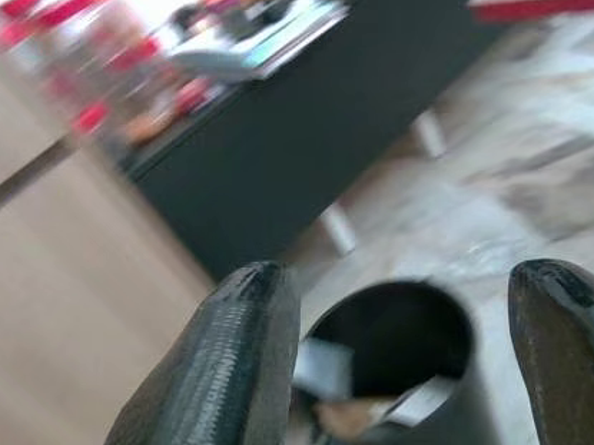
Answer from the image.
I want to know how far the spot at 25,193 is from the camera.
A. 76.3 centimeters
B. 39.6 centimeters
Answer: A
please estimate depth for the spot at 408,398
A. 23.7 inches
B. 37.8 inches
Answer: B
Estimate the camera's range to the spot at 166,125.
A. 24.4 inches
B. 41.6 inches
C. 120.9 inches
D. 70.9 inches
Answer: B
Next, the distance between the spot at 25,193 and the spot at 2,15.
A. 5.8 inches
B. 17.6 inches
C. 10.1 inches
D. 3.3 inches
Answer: B
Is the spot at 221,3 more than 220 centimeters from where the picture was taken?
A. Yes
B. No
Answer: B
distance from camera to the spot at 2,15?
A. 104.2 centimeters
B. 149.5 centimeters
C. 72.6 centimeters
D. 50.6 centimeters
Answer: A
